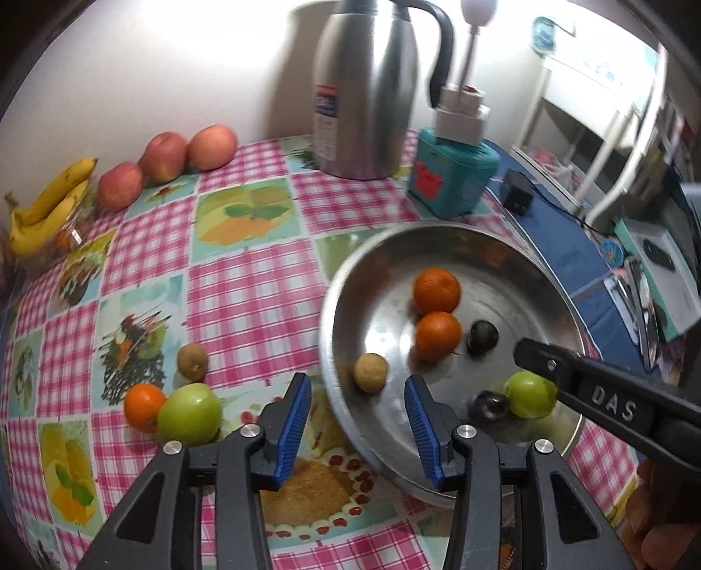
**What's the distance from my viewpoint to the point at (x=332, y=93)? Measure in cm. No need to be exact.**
It's roughly 22 cm from the lens.

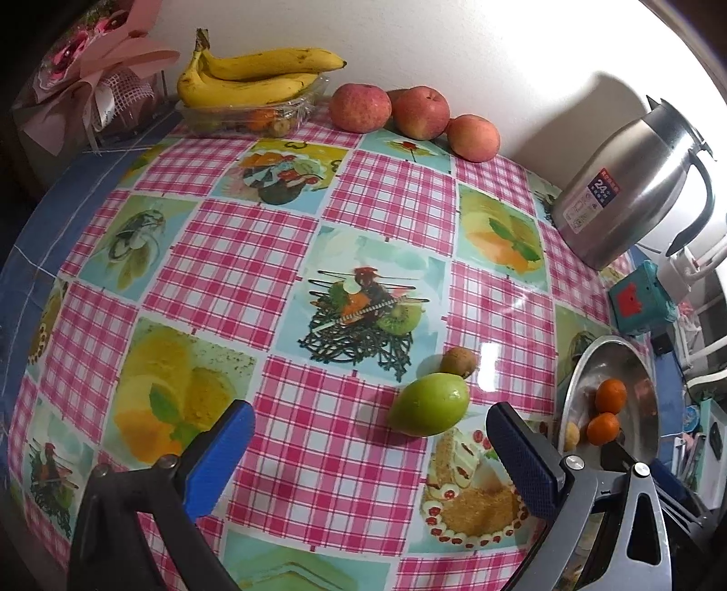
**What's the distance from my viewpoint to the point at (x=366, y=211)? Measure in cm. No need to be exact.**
It's roughly 25 cm from the lens.

